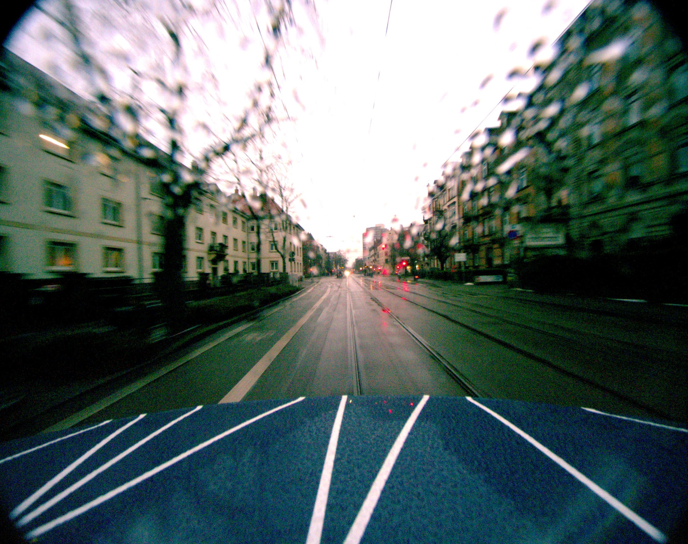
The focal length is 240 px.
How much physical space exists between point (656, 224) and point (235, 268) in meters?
37.2

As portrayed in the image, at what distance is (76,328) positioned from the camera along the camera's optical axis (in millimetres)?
7618

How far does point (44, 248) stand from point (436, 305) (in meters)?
19.2

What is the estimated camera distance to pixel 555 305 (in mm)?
10251

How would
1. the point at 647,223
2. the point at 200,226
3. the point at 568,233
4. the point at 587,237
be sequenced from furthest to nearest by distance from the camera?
the point at 200,226, the point at 568,233, the point at 587,237, the point at 647,223

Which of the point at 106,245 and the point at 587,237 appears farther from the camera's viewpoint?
the point at 587,237

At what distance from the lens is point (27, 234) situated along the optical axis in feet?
36.9

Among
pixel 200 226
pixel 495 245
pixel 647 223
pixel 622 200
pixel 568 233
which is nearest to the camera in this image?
pixel 647 223

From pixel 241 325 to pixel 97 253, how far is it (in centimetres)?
1297

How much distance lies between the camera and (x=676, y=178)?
40.7ft

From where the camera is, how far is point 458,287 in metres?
21.3

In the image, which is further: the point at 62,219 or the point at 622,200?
the point at 622,200

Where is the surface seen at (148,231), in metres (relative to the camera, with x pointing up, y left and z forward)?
(3.22, 14.74, 18.09)

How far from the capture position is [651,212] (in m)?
13.6

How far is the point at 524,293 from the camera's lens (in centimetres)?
1486

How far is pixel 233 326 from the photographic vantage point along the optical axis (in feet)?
26.2

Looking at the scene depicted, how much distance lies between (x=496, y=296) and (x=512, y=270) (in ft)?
8.66

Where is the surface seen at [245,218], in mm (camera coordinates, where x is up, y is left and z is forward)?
(8238, 14682, 35689)

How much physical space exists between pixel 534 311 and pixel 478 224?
85.0 feet

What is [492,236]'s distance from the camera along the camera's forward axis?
28418 mm

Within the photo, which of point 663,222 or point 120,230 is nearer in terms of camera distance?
point 663,222

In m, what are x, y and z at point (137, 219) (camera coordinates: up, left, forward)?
(3.88, 14.79, 17.16)

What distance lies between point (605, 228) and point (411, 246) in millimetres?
54184
